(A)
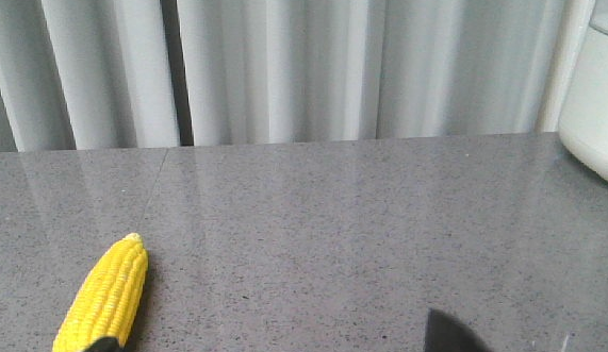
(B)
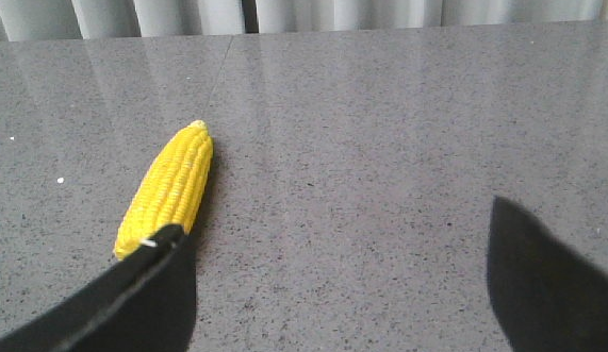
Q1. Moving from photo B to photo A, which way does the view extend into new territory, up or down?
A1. up

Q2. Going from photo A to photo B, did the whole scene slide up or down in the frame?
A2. up

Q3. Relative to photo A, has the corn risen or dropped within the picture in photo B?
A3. risen

